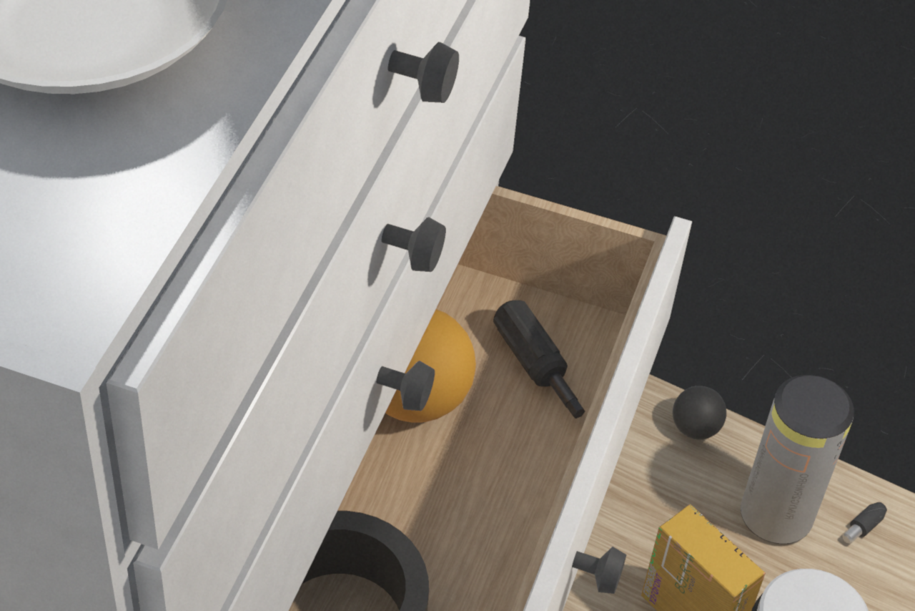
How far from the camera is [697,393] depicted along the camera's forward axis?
50.28 inches

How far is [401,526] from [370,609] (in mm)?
62

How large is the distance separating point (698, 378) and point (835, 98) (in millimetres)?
644

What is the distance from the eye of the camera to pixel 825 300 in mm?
2488

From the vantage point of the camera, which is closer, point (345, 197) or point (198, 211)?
point (198, 211)

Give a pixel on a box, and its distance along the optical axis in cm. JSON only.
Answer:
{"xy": [699, 568], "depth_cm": 112.6}

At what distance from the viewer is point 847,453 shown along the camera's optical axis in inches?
90.95

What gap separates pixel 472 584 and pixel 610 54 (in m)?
1.861

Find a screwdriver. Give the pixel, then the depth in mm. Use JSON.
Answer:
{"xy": [535, 350], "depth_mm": 1147}

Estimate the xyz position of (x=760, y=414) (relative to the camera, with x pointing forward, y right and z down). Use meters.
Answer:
(2.344, 0.408, 0.147)

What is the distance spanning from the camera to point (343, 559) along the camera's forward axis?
1044 millimetres

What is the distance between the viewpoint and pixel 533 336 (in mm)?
1155

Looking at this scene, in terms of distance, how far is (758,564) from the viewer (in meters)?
1.229

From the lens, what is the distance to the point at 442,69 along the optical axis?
2.515 ft

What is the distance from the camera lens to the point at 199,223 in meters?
0.637

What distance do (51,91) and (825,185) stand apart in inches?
83.73

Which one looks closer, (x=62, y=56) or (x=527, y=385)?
(x=62, y=56)

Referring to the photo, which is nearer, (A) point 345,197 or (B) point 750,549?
(A) point 345,197

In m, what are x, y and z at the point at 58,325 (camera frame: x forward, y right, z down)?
(0.591, -0.136, 0.007)
